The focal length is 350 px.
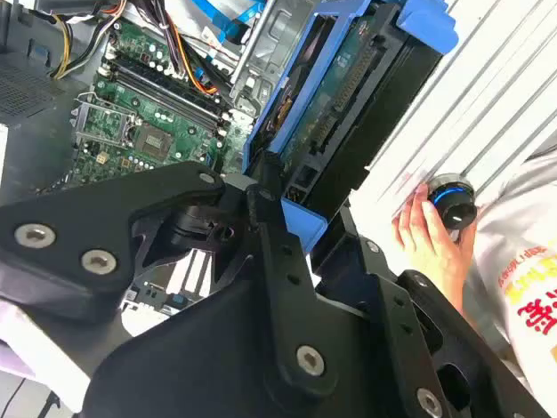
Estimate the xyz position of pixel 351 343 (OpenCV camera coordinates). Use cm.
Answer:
(1.6, 2.9, 7.7)

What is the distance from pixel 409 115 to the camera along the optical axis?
451mm

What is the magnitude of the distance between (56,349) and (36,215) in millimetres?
26

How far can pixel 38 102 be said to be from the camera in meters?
0.35

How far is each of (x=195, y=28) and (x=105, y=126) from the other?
0.17 meters

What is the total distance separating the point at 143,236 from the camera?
9.1 cm

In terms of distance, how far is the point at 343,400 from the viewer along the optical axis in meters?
0.06

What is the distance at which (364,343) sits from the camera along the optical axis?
0.261 ft

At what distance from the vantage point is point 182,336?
6.4cm

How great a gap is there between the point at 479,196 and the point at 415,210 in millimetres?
109

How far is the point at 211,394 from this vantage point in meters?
0.06

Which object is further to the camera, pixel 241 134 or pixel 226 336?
pixel 241 134

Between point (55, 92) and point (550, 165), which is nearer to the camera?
point (55, 92)

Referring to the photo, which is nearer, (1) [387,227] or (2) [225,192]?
(2) [225,192]

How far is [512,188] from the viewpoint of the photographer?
507mm

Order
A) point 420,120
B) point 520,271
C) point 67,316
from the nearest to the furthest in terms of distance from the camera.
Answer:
point 67,316 → point 420,120 → point 520,271

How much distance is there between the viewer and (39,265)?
0.194 ft

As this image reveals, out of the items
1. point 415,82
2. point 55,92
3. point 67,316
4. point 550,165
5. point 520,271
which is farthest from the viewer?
point 520,271

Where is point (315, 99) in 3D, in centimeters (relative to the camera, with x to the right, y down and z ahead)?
(1.4, -4.1, 13.0)

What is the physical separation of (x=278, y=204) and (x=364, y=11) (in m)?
0.07

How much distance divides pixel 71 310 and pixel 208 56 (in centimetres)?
34.9

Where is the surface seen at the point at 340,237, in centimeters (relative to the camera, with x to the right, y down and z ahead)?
(2.3, 1.0, 13.0)
